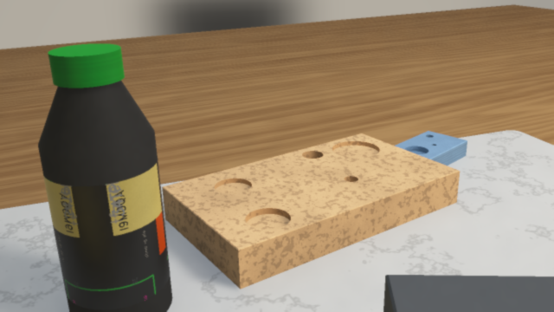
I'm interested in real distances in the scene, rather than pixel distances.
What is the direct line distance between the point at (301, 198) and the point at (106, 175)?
13.9 cm
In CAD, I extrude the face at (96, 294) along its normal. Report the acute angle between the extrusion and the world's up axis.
90°
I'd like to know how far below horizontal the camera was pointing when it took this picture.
21°
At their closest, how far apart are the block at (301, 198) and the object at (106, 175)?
3.0 cm
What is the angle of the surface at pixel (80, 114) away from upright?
26°
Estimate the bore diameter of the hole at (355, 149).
3.6 cm
